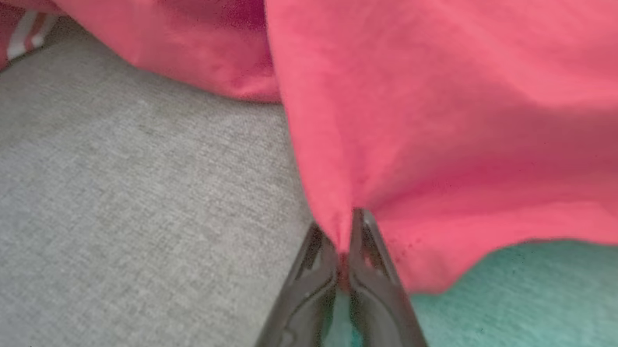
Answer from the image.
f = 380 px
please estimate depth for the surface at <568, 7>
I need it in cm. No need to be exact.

12 cm

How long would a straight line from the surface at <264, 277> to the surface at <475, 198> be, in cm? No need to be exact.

6 cm

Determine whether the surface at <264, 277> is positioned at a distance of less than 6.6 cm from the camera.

no

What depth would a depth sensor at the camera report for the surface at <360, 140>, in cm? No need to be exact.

11 cm

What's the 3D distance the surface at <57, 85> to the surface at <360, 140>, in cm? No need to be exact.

13 cm

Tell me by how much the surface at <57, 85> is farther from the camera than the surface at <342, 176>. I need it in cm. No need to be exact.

6 cm

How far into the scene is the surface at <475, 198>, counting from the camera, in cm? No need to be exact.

10 cm

